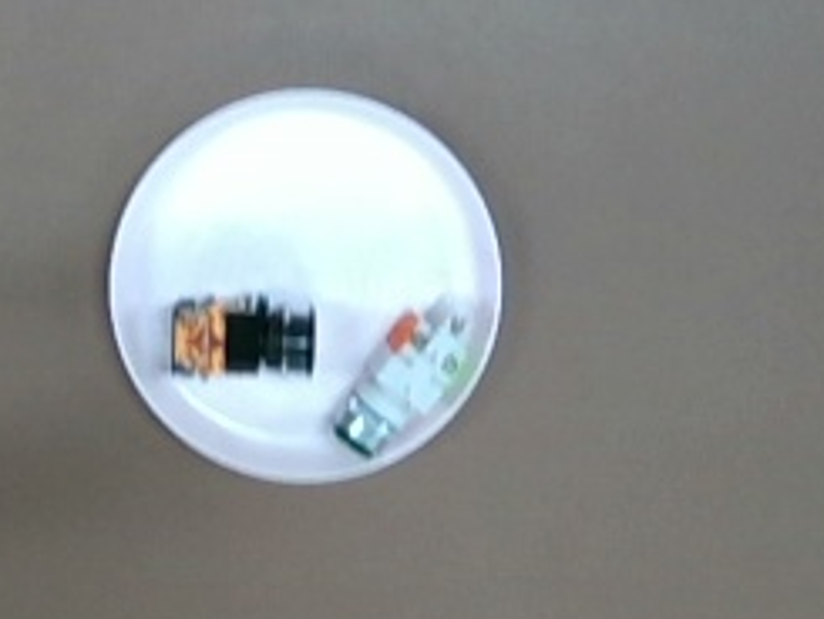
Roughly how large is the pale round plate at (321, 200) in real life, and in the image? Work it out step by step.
Physical size ≈ 18.5 cm
Opposite edges: (304, 92), (304, 482)
Apparent size = 482 − 92 = 390 px
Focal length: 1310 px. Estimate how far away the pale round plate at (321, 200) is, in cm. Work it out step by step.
Distance = focal length × physical size ÷ apparent size = 1310 × 18.5 ÷ 390 = 62.1 cm
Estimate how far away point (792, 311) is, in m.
0.631
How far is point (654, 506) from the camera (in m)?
0.642
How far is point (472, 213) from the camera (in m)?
0.614
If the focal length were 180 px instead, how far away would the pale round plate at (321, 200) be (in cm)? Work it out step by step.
Distance = focal length × physical size ÷ apparent size = 180 × 18.5 ÷ 390 = 8.5 cm
